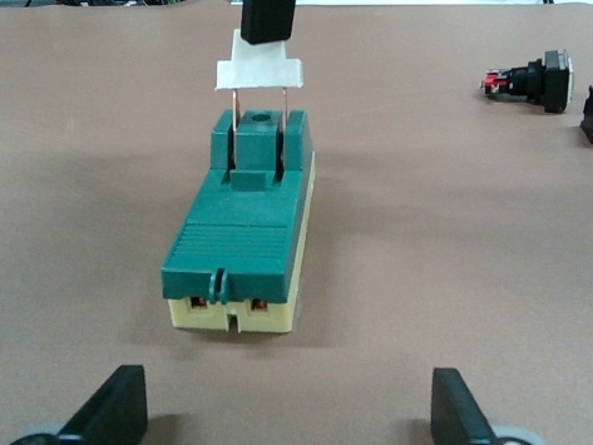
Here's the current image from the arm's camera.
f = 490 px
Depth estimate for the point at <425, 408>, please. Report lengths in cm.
15.0 cm
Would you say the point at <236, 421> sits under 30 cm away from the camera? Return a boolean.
true
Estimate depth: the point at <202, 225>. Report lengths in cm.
18.5 cm
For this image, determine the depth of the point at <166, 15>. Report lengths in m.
0.650 m
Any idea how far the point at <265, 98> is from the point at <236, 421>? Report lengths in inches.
11.1 in
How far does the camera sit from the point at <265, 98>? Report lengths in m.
0.383 m
